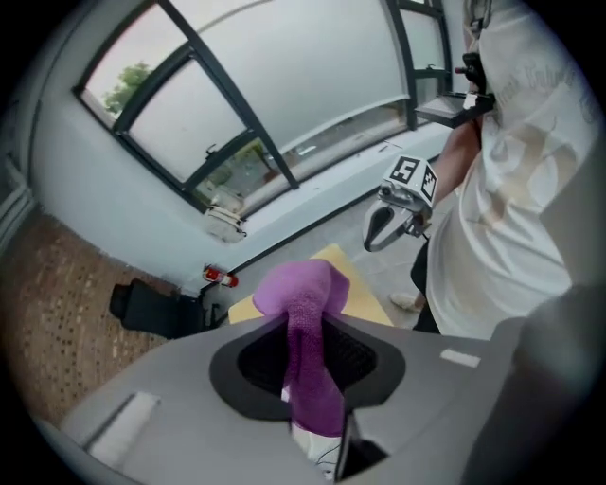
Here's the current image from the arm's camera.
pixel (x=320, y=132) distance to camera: 1.15 m
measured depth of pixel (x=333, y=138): 1.25 m
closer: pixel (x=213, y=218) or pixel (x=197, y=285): pixel (x=213, y=218)
